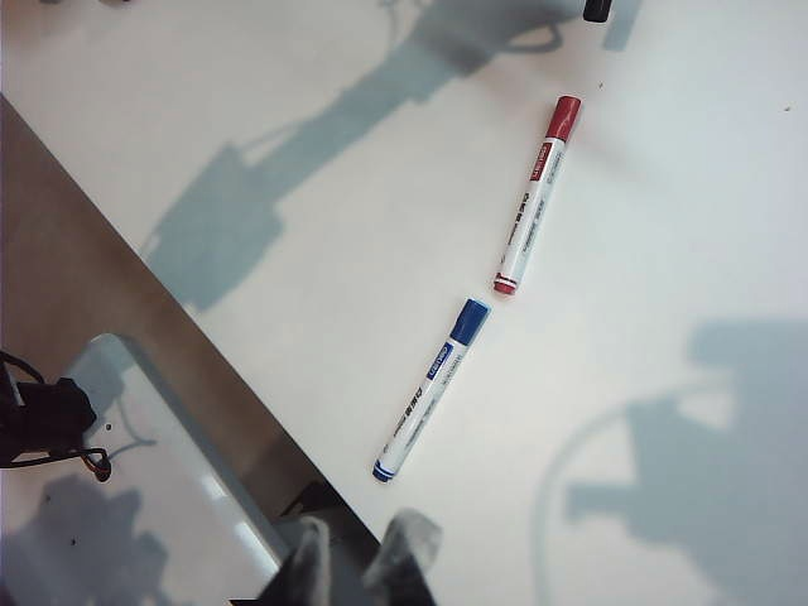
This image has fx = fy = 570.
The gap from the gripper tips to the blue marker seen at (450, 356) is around 0.311 m.
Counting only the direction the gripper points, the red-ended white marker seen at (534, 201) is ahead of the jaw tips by 0.319 m.
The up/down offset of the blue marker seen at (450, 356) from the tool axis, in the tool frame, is 0.163 m down.
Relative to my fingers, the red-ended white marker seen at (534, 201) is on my right.
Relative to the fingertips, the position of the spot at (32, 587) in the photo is lower.
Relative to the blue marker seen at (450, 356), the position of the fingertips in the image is lower.
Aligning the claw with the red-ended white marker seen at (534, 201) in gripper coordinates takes 0.089 m to the right and 0.069 m down.
